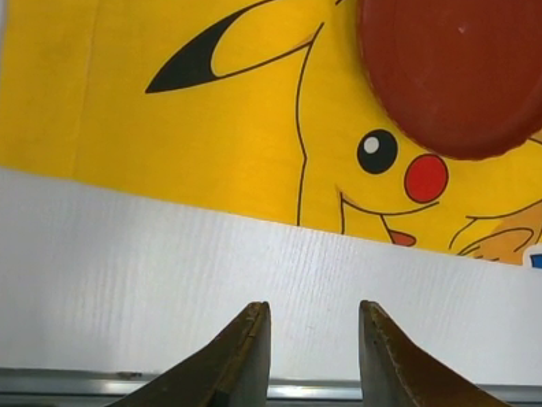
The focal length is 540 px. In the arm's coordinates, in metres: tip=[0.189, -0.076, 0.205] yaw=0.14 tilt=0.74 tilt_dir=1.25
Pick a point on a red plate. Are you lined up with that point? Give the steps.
Red plate: pixel (474, 13)
Where the gripper would land if lowered straight down: (198, 210)
Offset right in the picture: about 0.187 m
Offset up in the picture: about 0.121 m
Picture right, in the arm's axes = (cos(yaw), sin(yaw)) = (cos(0.14), sin(0.14)) = (0.990, 0.140)
Picture up, in the arm's axes = (-sin(yaw), cos(yaw)) = (-0.140, 0.990)
Move = offset right * picture right + offset up * picture up = 0.187 * (0.990, 0.140) + 0.121 * (-0.140, 0.990) = (0.168, 0.146) m
Goal = tip + move = (0.189, -0.076) + (0.168, 0.146) = (0.357, 0.070) m
Distance to move = sqrt(0.168^2 + 0.146^2) = 0.223 m
Lined up (within 0.02 m)? 0.223 >= 0.02, so no
